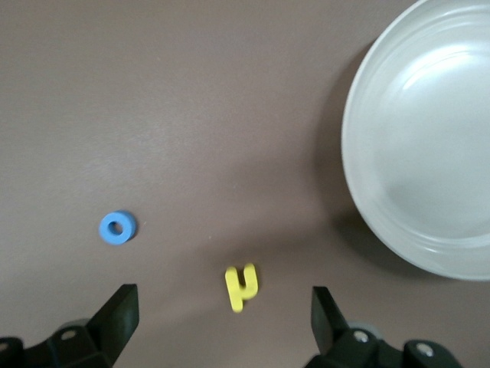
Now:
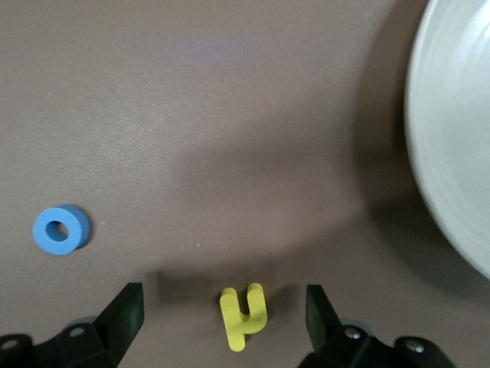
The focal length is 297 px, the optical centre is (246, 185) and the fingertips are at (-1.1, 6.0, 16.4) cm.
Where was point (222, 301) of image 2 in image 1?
[226, 276]
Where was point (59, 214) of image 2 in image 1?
[116, 217]
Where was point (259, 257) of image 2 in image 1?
[252, 245]
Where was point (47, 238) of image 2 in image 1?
[108, 233]
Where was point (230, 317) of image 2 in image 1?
[232, 287]
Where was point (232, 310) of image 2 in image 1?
[233, 282]
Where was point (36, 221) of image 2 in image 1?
[101, 222]
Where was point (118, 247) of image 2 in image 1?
[155, 239]
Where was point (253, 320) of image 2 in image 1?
[248, 289]
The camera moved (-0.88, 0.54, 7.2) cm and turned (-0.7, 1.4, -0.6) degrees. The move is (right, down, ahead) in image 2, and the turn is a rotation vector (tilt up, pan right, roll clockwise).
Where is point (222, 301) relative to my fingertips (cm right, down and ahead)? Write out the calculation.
Match in image 1: (226, 276)
Lens distortion: small
With the camera's turn undone = (226, 276) rotated by (0.7, -1.4, 0.6) degrees = (218, 272)
Shift in y = 272 - 301 = -29 px
Pixels from centre = 272 - 185 = 87 px
Depth = (focal length · move down - pixels from centre · move ahead) / shift = (297 · 0.54 - 87 · 7.2) / (-29) = (160.38 - 626.4) / (-29) = -466.02 / (-29) = 16.1 cm
Right of the camera = (x - centre x) · depth / focal length = (222 - 246) · 16.1 / 297 = -1.3 cm
Down from the camera = (y - centre y) · depth / focal length = (301 - 185) · 16.1 / 297 = 6.3 cm
From the fingertips = (right, down, depth) - fingertips = (-1.3, 6.3, 16.1) - (-1.1, 6.0, 16.4) = (-0.2, 0.3, -0.3) cm
Is that point where the fingertips would close? yes
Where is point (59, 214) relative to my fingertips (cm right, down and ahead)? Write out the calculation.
Match in image 1: (116, 217)
Lens distortion: small
With the camera's turn undone = (116, 217) rotated by (0.7, -1.4, 0.6) degrees = (107, 212)
Shift in x = 107 - 59 = 48 px
Pixels from centre = 107 - 246 = -139 px
Depth = (focal length · move right - pixels from centre · move ahead) / shift = (297 · (-0.88) - (-139) · 7.2) / 48 = (-261.36 - (-1000.8)) / 48 = 739.44 / 48 = 15.4 cm
Right of the camera = (x - centre x) · depth / focal length = (59 - 246) · 15.4 / 297 = -9.7 cm
Down from the camera = (y - centre y) · depth / focal length = (214 - 185) · 15.4 / 297 = 1.5 cm
From the fingertips = (right, down, depth) - fingertips = (-9.7, 1.5, 15.4) - (-1.1, 6.0, 16.4) = (-8.6, -4.5, -1.0) cm
Is that point where the fingertips would close? no
